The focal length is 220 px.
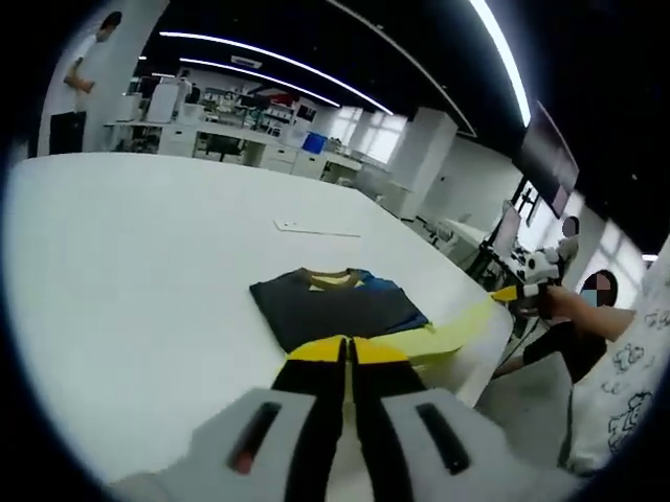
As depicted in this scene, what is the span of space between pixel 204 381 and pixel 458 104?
4.645 meters

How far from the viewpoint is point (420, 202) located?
4.643m

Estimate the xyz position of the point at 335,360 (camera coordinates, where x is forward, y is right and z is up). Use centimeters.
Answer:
(8.8, -0.4, -5.0)

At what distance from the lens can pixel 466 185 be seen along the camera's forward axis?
4521mm

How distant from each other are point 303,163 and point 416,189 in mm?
2727

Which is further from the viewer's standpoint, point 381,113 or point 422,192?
point 381,113

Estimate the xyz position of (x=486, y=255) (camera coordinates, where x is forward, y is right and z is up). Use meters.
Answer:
(0.925, 0.690, -0.047)

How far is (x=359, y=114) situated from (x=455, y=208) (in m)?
3.808

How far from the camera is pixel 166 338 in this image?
191mm

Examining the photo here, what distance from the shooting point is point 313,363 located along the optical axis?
0.281 ft

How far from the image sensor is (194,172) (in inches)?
25.91

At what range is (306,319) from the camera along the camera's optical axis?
325mm

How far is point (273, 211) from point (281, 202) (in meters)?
0.096

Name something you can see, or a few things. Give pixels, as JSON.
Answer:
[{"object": "smooth white table", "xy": [126, 272]}]

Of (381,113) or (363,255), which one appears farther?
(381,113)

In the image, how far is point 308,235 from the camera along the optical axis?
0.591 m

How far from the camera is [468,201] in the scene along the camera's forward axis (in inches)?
176.93

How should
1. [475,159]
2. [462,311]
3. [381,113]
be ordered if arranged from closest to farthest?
[462,311]
[475,159]
[381,113]
